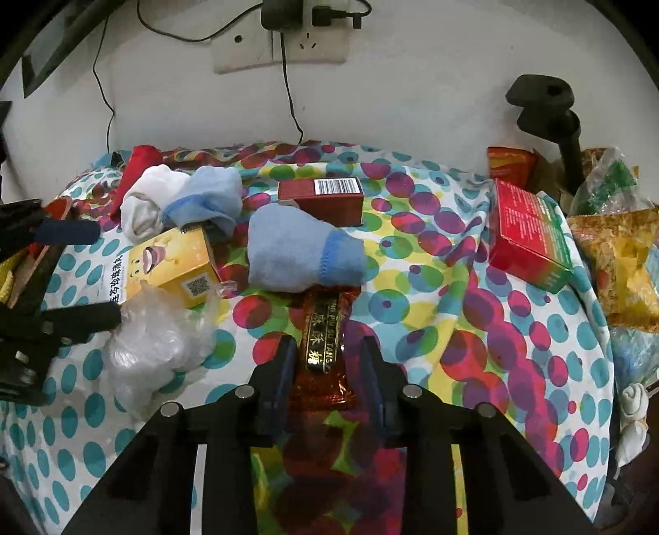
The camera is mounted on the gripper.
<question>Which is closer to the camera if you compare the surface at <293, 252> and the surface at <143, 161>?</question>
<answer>surface at <293, 252></answer>
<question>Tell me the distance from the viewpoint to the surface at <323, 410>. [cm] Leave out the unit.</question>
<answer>10.5</answer>
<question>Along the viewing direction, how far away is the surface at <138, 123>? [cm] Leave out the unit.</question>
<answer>27.9</answer>
